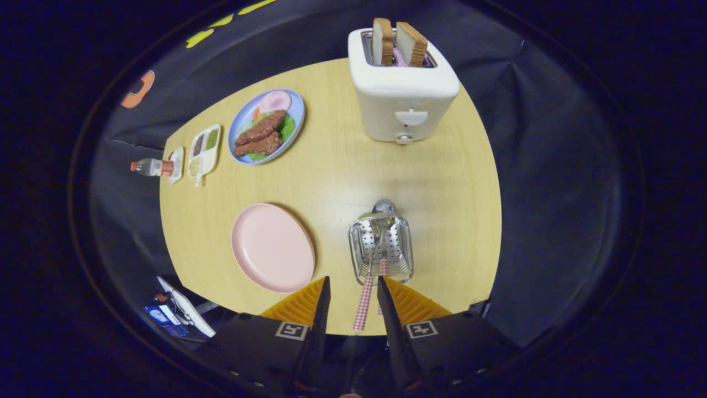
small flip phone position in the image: Not in frame.
depth reading for point (x=494, y=193) (mm): 290
measured distance the white toaster at (x=402, y=94) to point (x=391, y=85) (mm): 15
pink plate pixel: (x=272, y=247)
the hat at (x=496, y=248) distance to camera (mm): Not found.
